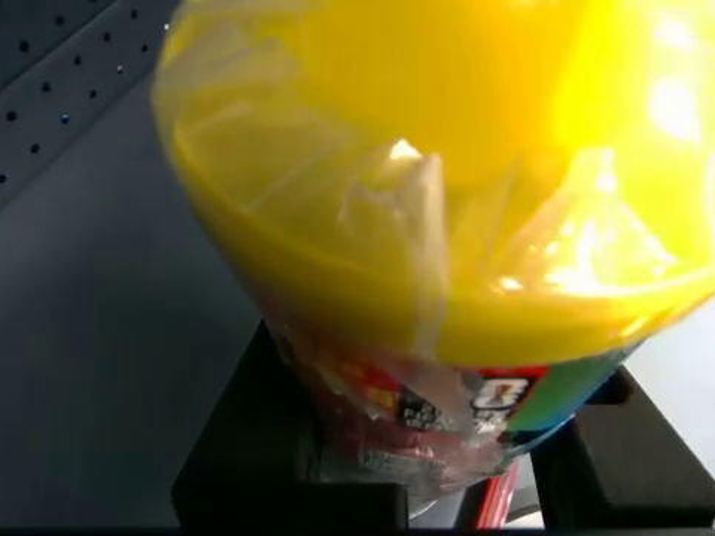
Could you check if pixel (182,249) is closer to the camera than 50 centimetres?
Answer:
yes
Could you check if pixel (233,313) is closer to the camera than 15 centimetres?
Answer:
no
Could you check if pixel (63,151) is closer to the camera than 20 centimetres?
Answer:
no
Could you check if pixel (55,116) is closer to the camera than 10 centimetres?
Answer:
no
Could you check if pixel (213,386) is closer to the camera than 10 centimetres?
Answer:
no
